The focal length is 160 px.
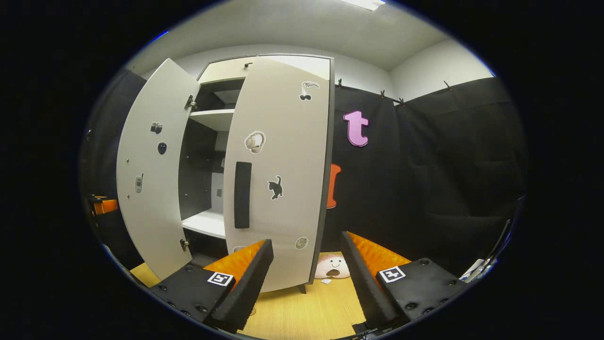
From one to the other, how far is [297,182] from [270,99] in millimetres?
271

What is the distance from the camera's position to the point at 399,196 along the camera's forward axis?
892mm

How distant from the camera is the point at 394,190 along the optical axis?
0.90 metres

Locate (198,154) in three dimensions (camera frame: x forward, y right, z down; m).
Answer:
(0.540, -0.462, -0.096)

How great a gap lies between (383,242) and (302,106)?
111.9 cm

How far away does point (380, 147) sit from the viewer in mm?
909

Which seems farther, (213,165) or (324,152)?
(213,165)

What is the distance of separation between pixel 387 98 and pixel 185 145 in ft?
4.44

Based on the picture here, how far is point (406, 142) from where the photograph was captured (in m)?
0.88

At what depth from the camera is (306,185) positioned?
38.6 centimetres

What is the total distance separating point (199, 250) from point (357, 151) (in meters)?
1.09

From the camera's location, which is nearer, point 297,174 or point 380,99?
point 297,174

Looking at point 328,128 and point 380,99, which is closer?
point 328,128

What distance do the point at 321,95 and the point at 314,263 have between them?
0.61m

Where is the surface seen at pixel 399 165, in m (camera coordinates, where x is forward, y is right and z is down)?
(0.917, 0.697, -0.067)

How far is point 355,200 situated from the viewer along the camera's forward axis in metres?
0.88

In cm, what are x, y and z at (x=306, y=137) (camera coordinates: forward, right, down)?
(38.2, 0.9, -10.7)

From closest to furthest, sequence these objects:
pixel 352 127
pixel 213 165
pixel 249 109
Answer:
pixel 249 109 < pixel 213 165 < pixel 352 127

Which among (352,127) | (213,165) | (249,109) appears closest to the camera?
(249,109)

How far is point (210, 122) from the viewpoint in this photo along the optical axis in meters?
0.51

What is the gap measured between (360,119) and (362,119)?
1.1cm

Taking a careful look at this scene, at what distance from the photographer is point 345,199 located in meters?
0.88

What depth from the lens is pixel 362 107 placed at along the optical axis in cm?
92.1
